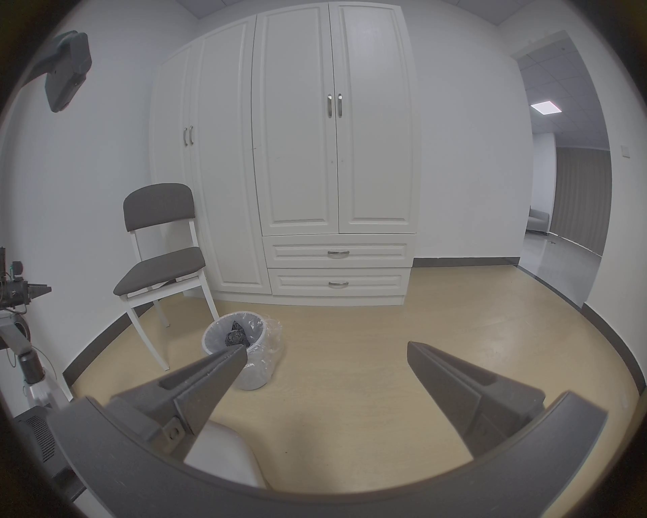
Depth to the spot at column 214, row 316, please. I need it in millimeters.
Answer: 677 mm
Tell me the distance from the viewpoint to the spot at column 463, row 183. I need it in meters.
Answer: 1.151 m
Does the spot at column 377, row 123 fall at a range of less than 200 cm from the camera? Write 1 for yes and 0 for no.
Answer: 1
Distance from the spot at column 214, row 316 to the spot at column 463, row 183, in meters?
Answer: 1.936 m
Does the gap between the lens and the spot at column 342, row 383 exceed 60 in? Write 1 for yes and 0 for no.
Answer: 0
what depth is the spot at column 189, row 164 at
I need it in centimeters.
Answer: 75.0 cm
